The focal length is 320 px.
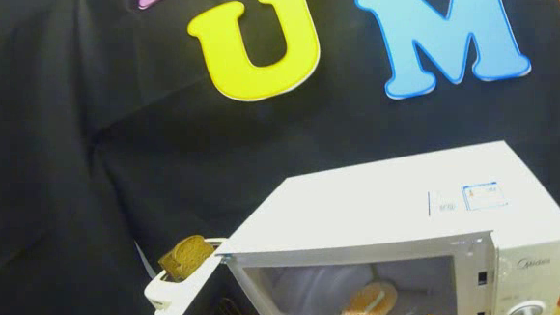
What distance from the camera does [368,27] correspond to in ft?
1.960

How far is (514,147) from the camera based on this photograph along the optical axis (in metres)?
0.540

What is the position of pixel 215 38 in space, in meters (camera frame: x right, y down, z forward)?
(-0.166, -0.332, 0.700)

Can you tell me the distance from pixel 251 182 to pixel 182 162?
0.209m

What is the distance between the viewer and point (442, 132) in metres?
0.600

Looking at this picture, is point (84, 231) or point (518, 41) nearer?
point (518, 41)

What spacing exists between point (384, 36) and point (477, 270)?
547 millimetres

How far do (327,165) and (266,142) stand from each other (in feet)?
0.514

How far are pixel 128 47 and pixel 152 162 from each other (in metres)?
0.395

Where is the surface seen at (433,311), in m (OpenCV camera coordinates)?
(0.220, 0.256, 0.361)

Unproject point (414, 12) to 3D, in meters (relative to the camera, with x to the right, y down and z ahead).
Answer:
(0.265, -0.365, 0.551)

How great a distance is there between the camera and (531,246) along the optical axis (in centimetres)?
19.6

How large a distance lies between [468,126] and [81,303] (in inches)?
47.57

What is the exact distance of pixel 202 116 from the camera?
0.764 meters

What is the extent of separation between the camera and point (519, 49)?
0.479 m

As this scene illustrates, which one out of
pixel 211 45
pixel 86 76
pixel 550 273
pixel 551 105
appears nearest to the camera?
pixel 550 273

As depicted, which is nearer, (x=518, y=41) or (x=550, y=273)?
(x=550, y=273)

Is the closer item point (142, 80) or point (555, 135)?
point (555, 135)

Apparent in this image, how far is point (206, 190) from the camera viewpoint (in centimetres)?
81.7

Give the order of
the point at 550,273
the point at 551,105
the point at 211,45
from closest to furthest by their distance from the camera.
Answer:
1. the point at 550,273
2. the point at 551,105
3. the point at 211,45

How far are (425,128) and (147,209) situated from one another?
2.507 feet

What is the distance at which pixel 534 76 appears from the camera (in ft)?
1.574

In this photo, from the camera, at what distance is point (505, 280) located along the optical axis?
212mm
